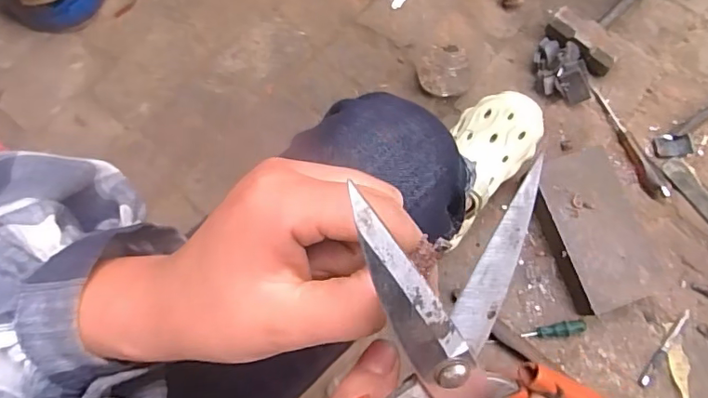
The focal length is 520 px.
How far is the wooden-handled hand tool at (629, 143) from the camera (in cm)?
80.8
